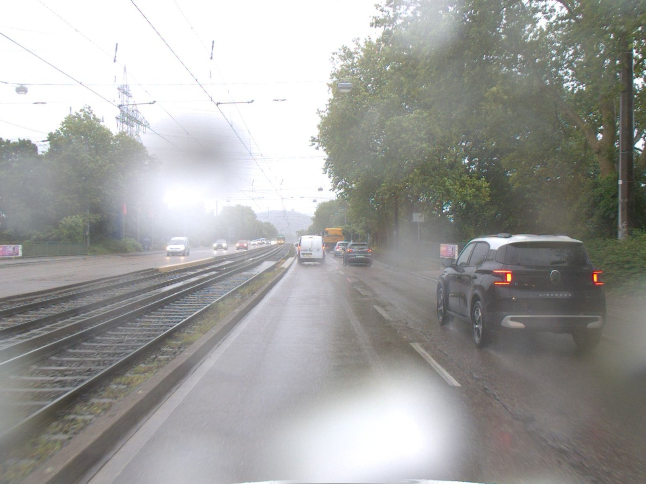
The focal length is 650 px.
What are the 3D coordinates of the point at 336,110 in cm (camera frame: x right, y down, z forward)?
(107, -1018, 5285)

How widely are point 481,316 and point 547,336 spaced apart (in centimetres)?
87

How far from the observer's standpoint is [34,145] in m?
65.0

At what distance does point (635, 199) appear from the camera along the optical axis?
19.6 metres

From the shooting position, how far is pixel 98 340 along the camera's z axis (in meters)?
11.7

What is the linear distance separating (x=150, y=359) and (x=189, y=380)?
2.66m

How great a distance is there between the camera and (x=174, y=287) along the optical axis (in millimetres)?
21692

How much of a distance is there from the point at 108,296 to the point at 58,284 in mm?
4566

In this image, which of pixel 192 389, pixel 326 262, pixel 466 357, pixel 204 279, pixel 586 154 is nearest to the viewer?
pixel 192 389

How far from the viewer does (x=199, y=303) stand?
17922mm

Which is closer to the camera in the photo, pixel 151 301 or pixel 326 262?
pixel 151 301

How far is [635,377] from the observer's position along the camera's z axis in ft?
24.2

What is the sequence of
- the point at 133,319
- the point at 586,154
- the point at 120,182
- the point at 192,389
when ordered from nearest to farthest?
the point at 192,389, the point at 133,319, the point at 586,154, the point at 120,182

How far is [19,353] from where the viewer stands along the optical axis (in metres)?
10.4

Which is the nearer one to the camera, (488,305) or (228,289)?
(488,305)

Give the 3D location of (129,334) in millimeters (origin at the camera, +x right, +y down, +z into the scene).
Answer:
(-3635, 1661, 12315)

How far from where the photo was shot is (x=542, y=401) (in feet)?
27.3

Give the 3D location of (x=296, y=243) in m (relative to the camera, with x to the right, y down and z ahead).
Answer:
(-1.74, 0.07, 42.47)

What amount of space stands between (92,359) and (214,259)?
41566 mm

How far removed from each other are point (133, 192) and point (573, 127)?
54.0 m

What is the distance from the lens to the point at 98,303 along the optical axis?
55.7 feet

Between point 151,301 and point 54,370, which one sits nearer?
point 54,370

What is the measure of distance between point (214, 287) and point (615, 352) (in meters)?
17.3
